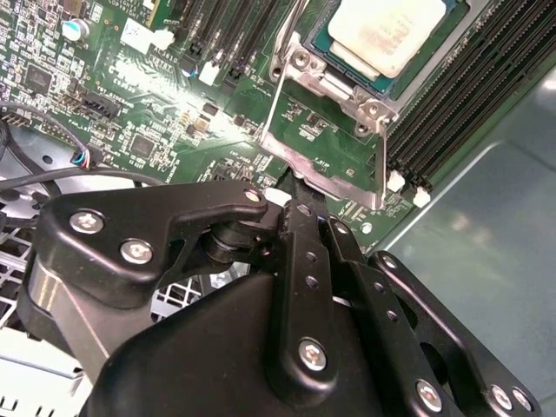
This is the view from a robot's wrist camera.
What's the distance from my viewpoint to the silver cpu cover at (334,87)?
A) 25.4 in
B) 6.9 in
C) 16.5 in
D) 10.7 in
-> B
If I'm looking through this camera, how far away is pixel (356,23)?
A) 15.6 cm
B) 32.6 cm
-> A
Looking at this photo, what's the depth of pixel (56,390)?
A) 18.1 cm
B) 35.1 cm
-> A
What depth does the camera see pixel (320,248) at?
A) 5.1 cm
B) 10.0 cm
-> B
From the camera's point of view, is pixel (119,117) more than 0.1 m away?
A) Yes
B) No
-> A
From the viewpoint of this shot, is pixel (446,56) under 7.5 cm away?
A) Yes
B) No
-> B
